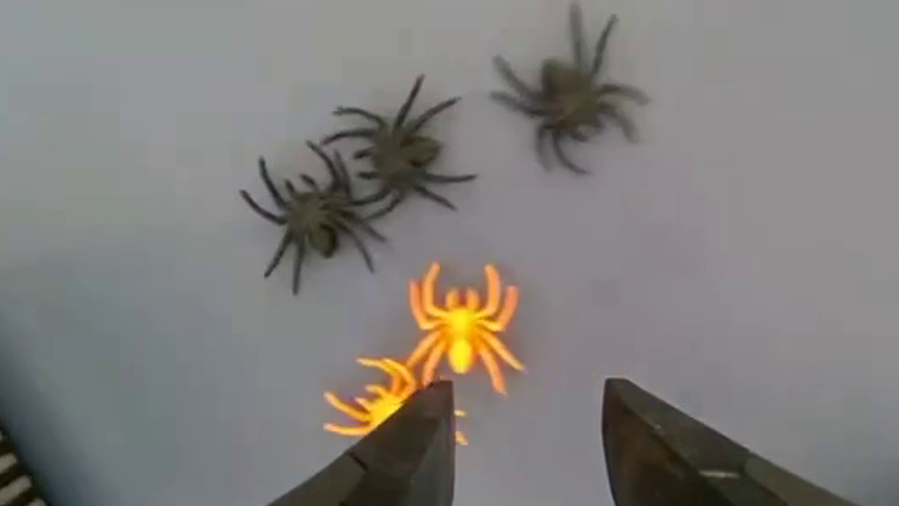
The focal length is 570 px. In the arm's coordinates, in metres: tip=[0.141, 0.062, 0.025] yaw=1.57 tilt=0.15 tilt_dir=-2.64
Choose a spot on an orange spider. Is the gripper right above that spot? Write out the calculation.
Orange spider: pixel (465, 327)
Spot straight below the gripper: (532, 357)
Offset right in the picture ≈ -0.017 m
Offset up in the picture ≈ 0.008 m
Picture right, in the arm's axes = (cos(yaw), sin(yaw)) = (cos(1.57), sin(1.57)) = (0.001, 1.000)
Picture up, in the arm's axes = (-sin(yaw), cos(yaw)) = (-1.000, 0.001)
Move = offset right × picture right + offset up × picture up = -0.017 × (0.001, 1.000) + 0.008 × (-1.000, 0.001) = (-0.008, -0.017) m
New position = tip + move = (0.141, 0.062) + (-0.008, -0.017) = (0.133, 0.045) m
Length of the move = √((-0.008)² + (-0.017)²) = 0.019 m
Lined up (within 0.02 m)? 0.019 < 0.02, so yes
